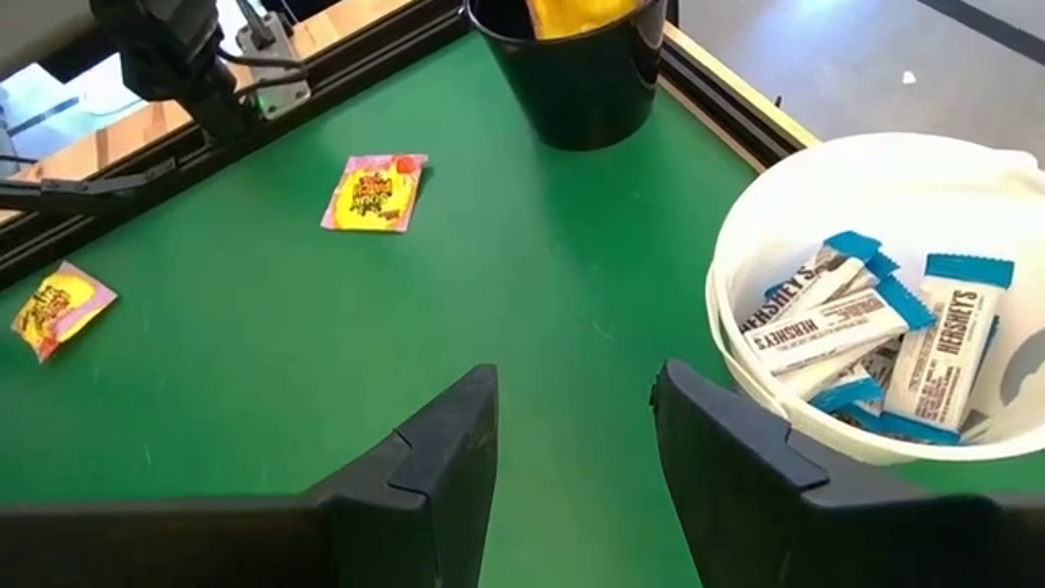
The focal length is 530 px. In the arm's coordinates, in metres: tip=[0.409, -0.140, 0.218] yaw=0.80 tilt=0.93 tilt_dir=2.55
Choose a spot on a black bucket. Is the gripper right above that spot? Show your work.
Black bucket: pixel (582, 75)
Spot straight below the gripper: (644, 531)
Gap right in the picture ≈ -0.007 m
Gap up in the picture ≈ 0.272 m
Picture right, in the arm's axes = (cos(yaw), sin(yaw)) = (cos(0.80), sin(0.80)) = (0.697, 0.717)
Picture up, in the arm's axes = (-sin(yaw), cos(yaw)) = (-0.717, 0.697)
Move = gap right × picture right + gap up × picture up = -0.007 × (0.697, 0.717) + 0.272 × (-0.717, 0.697) = (-0.200, 0.185) m
Goal = tip + move = (0.409, -0.140) + (-0.200, 0.185) = (0.209, 0.045) m
Distance to move = √((-0.200)² + 0.185²) = 0.272 m
Lined up (within 0.02 m)? 0.272 ≥ 0.02, so no
